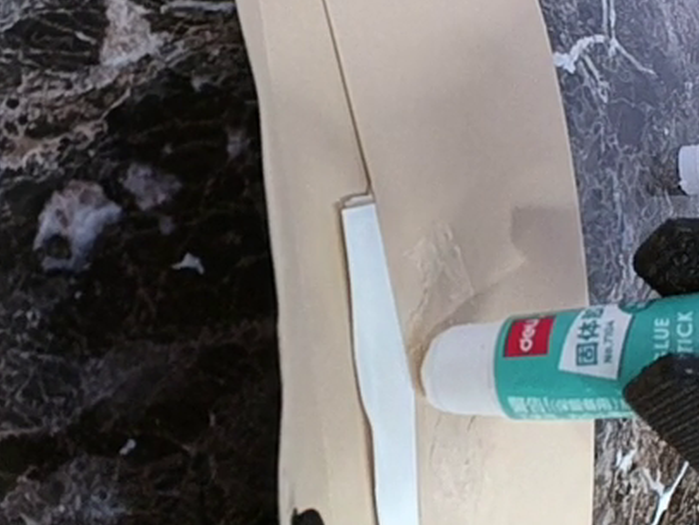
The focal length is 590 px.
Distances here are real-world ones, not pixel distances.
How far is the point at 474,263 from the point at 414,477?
2.18 inches

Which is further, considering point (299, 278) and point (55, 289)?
point (299, 278)

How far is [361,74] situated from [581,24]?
120mm

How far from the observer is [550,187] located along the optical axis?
17.5 cm

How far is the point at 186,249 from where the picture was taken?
10.4cm

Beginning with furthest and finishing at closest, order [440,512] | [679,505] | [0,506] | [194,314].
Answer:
[679,505], [440,512], [194,314], [0,506]

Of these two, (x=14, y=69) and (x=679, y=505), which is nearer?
(x=14, y=69)

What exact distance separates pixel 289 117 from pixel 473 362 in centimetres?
6.4

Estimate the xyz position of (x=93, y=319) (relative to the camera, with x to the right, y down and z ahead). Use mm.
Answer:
(-43, 10, 93)

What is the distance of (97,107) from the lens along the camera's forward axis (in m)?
0.093

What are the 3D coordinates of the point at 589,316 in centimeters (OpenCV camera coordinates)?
(4.8, 1.1, 11.1)

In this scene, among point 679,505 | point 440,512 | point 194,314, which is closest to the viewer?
point 194,314

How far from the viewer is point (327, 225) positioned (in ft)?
0.395

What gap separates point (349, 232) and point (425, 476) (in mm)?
64

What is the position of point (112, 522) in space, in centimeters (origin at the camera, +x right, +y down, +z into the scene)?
(-4.2, 4.8, 9.4)

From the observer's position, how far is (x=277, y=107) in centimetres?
11.4

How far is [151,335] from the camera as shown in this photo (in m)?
0.100

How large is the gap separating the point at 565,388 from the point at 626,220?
129 millimetres

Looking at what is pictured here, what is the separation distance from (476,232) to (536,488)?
0.283 ft

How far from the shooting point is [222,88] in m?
0.108

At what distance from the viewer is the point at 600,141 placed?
201 mm

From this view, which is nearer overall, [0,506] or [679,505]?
[0,506]

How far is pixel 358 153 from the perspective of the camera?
0.126 metres
